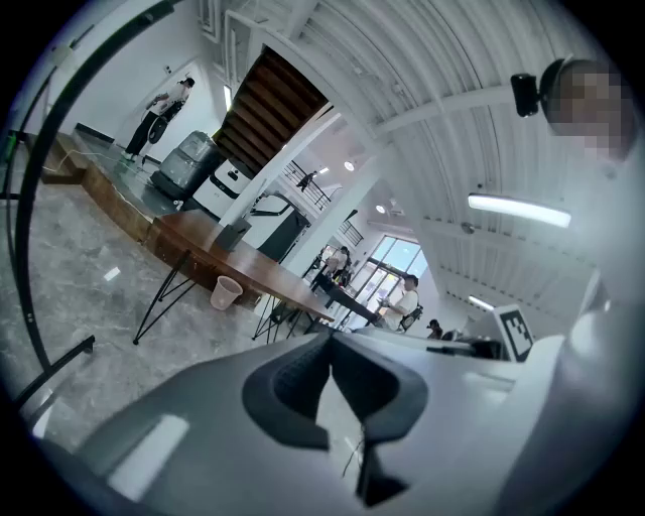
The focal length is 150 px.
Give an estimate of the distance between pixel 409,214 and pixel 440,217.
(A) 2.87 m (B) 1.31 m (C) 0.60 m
C
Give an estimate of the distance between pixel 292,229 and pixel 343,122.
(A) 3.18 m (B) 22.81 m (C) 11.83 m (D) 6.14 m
D
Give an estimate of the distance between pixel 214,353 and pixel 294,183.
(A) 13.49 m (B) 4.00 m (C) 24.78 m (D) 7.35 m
D
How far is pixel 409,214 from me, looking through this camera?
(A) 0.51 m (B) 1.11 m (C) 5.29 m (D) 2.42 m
D
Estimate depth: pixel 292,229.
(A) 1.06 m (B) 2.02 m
B
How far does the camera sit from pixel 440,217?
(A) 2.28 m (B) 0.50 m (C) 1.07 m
A
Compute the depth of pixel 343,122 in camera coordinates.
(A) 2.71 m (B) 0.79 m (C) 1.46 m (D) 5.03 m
D
